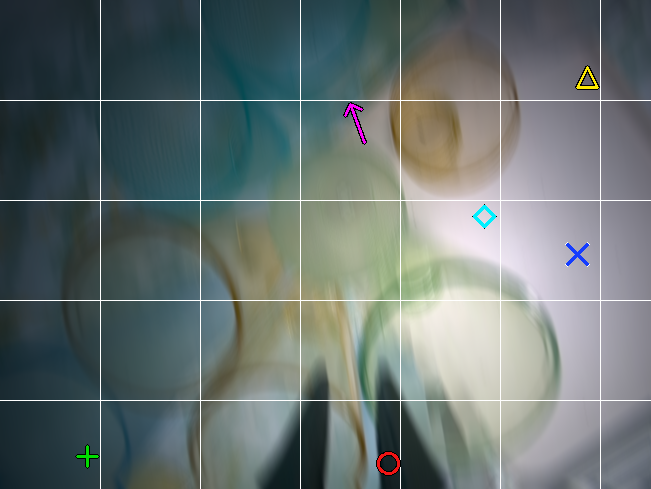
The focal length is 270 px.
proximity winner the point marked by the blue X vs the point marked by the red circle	point marked by the red circle
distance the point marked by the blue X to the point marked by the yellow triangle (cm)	14
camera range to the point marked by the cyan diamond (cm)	23
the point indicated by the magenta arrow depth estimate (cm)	23
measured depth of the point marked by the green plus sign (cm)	19
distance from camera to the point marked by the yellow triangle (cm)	19
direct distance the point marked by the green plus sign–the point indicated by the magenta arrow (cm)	29
